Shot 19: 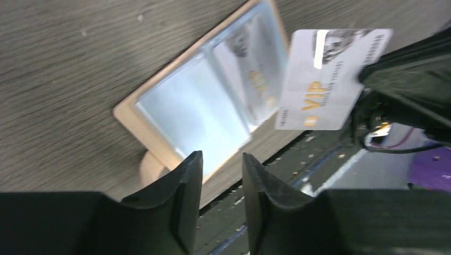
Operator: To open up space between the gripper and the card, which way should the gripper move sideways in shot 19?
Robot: left
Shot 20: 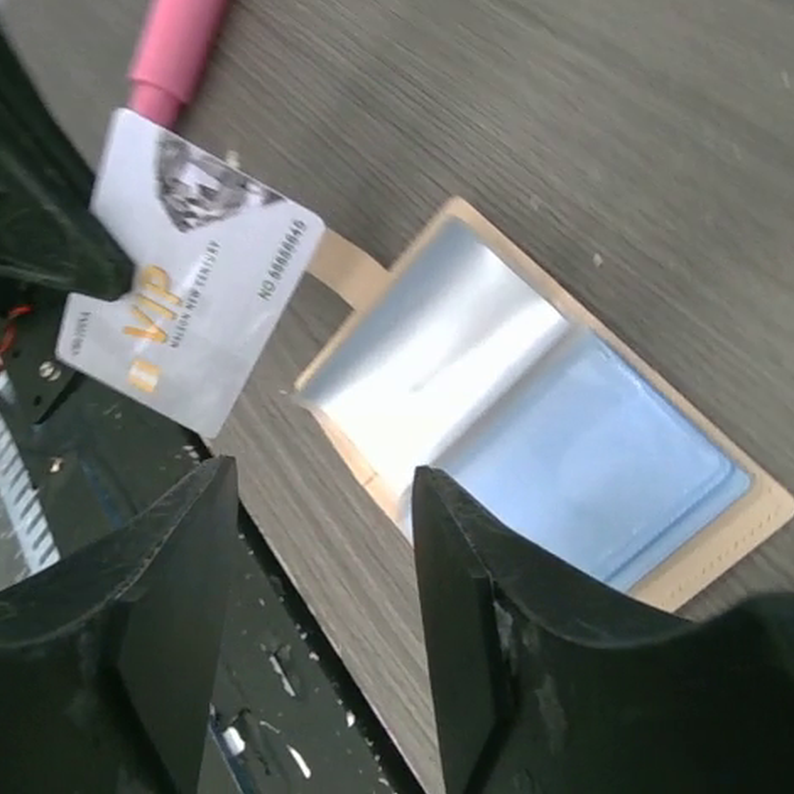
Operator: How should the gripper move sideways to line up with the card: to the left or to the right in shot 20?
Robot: left
